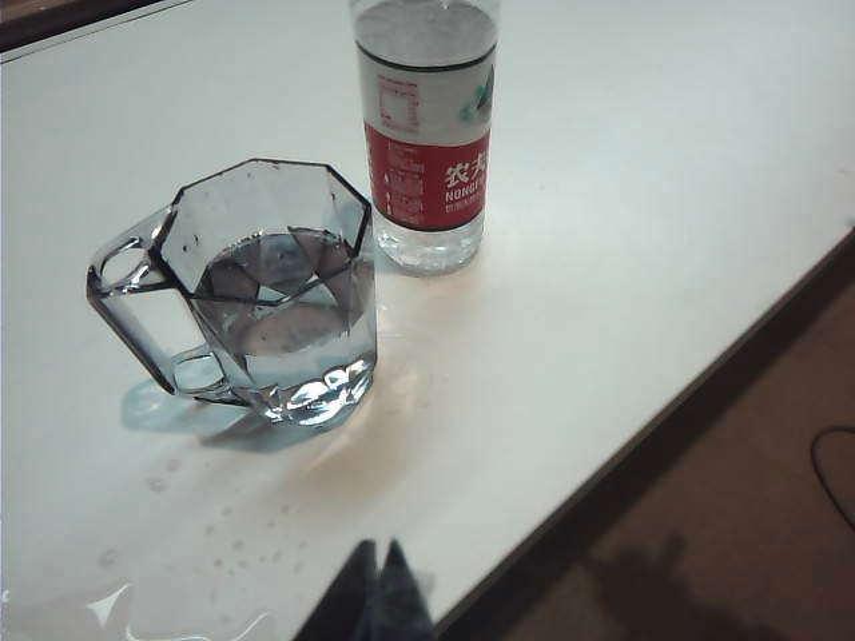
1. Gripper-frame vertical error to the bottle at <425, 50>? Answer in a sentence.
In the tool frame, the vertical correction needed to align with the bottle at <425, 50> is 0.05 metres up.
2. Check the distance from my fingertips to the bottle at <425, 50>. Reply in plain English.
Straight-line range from the fingertips to the bottle at <425, 50>: 0.23 metres.
